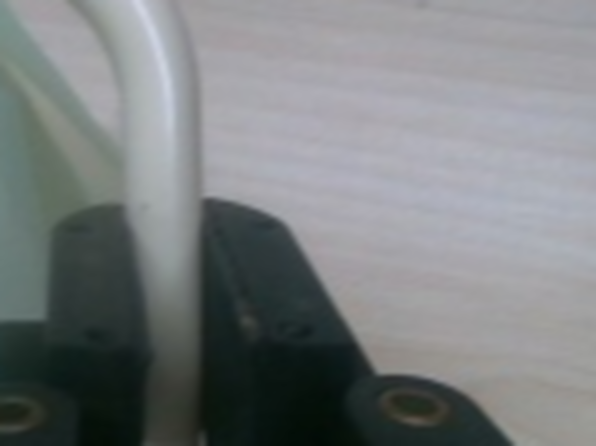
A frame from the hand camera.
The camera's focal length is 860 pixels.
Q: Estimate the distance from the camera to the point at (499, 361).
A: In this image, the depth of the point at (499, 361) is roughly 27.6 centimeters.
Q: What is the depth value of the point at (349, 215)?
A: Seen from the camera, the point at (349, 215) lies at a depth of 27.7 centimeters.
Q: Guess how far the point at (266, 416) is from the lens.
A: From where the picture was taken, the point at (266, 416) is about 7.7 centimeters away.
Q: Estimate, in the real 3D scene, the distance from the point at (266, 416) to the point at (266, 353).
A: The real-world distance between the point at (266, 416) and the point at (266, 353) is approximately 0.6 centimeters.
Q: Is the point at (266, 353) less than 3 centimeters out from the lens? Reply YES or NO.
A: NO
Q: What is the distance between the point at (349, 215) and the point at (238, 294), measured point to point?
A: The vector from the point at (349, 215) to the point at (238, 294) has a length of 19.4 centimeters.
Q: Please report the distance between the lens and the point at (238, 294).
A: The point at (238, 294) is at a depth of 8.4 centimeters.
